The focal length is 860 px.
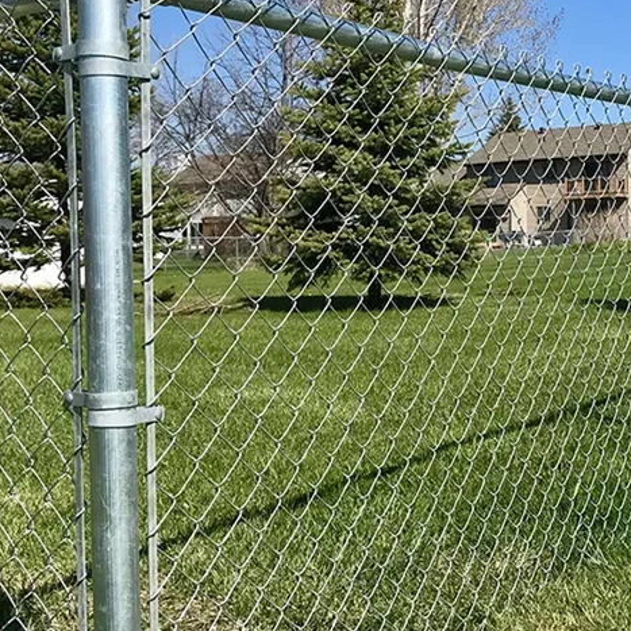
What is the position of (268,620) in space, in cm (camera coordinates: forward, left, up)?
(256, 14, -90)

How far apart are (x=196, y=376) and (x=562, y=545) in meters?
3.77

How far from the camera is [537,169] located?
2.78 meters

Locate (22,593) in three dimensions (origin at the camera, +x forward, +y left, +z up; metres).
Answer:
(2.76, 0.91, -0.87)

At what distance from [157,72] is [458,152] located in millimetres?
1806

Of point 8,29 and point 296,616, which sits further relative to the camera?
point 296,616

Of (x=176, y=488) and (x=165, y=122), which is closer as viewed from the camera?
(x=165, y=122)

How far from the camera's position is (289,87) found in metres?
1.69

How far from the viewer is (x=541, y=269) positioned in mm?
2926

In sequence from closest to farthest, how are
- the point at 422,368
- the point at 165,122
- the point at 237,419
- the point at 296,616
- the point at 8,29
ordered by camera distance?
1. the point at 165,122
2. the point at 8,29
3. the point at 296,616
4. the point at 237,419
5. the point at 422,368

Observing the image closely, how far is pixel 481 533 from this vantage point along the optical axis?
297cm

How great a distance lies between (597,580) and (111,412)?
1933mm

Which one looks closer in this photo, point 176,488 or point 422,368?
point 176,488

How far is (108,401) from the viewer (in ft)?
4.34

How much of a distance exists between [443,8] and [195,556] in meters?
16.4

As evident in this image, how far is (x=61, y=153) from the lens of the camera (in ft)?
5.31

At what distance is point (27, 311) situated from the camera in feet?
31.2

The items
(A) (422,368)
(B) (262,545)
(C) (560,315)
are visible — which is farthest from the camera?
(C) (560,315)

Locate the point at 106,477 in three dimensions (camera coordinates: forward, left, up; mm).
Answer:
(1339, 319, -247)

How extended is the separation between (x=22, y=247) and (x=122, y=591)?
1591 millimetres

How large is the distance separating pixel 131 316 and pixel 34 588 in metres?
1.79

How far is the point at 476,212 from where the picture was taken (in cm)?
287

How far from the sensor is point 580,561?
281 centimetres
